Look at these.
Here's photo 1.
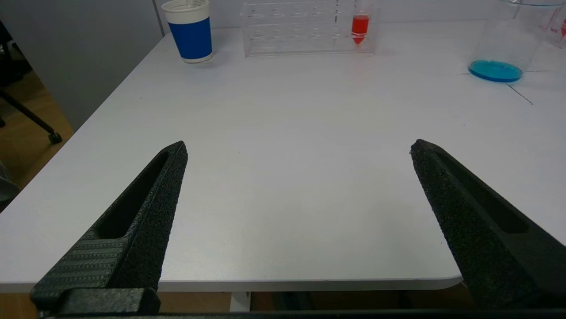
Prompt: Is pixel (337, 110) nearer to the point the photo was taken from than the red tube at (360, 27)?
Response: Yes

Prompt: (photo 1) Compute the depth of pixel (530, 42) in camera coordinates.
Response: 37.4 cm

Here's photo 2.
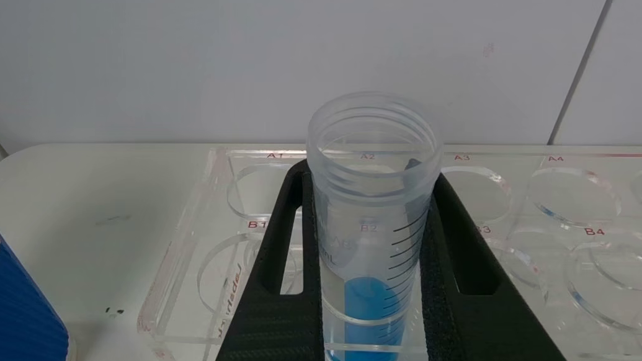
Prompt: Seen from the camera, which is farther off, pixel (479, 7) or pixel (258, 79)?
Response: Pixel (258, 79)

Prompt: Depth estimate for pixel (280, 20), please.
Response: 22.2 cm

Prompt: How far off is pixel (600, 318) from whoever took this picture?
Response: 18.9 cm

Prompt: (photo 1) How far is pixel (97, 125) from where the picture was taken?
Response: 37.8 cm

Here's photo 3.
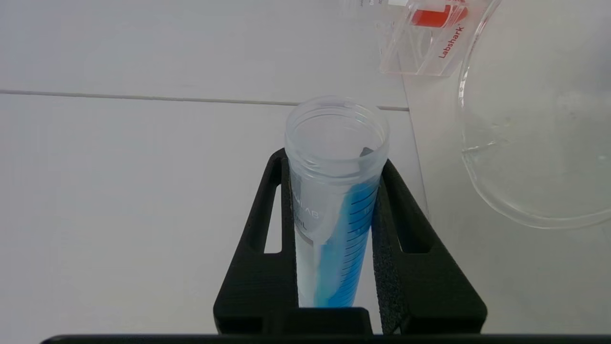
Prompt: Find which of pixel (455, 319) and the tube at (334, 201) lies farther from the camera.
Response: The tube at (334, 201)

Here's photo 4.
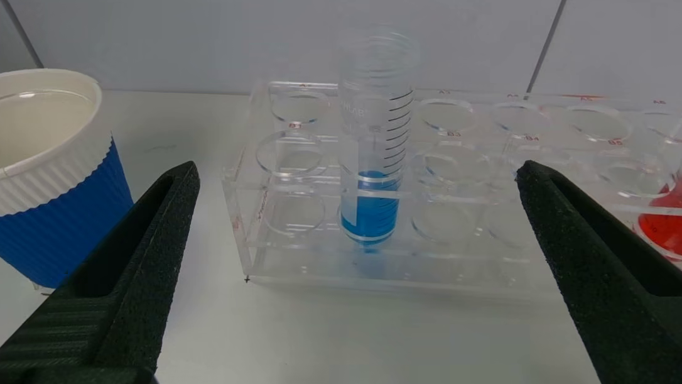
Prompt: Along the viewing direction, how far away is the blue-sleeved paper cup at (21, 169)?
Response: 15.3 cm

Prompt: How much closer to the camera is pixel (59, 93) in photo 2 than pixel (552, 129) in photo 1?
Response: 4.9 cm

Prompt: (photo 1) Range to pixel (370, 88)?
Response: 41.1 cm

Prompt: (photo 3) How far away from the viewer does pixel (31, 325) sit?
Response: 27.0 cm

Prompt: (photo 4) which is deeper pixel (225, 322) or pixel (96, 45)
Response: Pixel (96, 45)

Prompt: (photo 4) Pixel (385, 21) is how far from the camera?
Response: 28.6 cm

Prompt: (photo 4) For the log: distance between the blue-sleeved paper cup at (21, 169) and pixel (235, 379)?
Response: 12.7 cm

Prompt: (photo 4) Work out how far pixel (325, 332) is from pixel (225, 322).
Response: 5.2 cm

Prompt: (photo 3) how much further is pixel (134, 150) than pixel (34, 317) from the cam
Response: 6.6 cm

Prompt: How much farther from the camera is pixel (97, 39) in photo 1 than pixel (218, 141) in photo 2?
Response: 49.0 cm

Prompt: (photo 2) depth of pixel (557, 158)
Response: 25.8 cm

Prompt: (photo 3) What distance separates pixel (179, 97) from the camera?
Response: 36.9 cm

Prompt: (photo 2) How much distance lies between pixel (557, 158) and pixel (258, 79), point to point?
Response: 20.0 cm

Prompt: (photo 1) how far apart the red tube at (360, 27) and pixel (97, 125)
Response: 43.7 cm

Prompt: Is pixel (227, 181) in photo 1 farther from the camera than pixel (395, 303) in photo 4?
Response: Yes

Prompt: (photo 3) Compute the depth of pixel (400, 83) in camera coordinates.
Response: 42.3 cm

